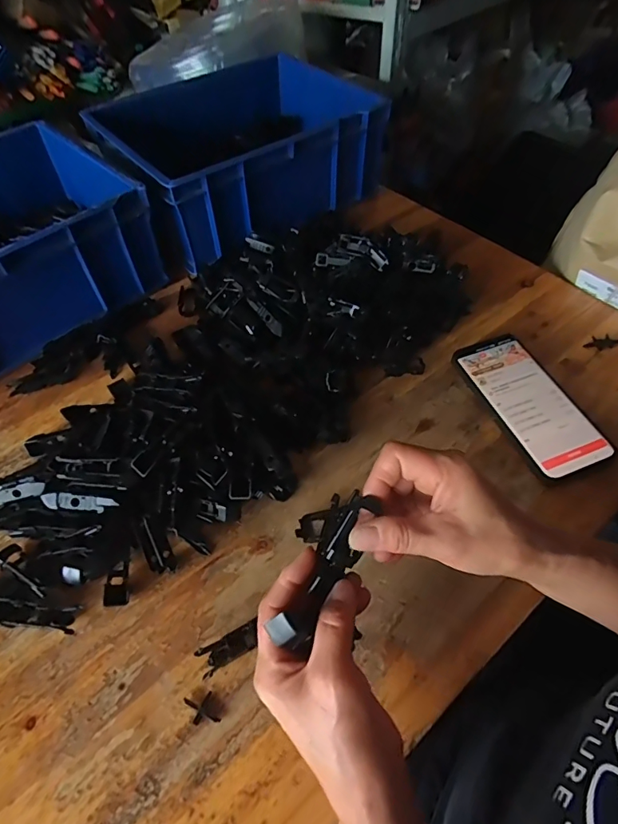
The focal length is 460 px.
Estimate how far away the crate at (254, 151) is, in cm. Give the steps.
Edge pixels: (152, 208), (388, 102)
True span parallel to the image plane: about 36.9 cm
Span in the image = sqrt((388 - 152)^2 + (208 - 102)^2) = 259 px
Distance from the camera = focal length * true span / span in the image = 460 * 36.9 / 259 = 65.5 cm
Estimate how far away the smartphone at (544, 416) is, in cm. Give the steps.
Edge pixels: (476, 343), (585, 469)
True span parallel to the image plane: about 16.4 cm
Span in the image = sqrt((585 - 476)^2 + (469 - 343)^2) = 167 px
Distance from the camera = focal length * true span / span in the image = 460 * 16.4 / 167 = 45.2 cm
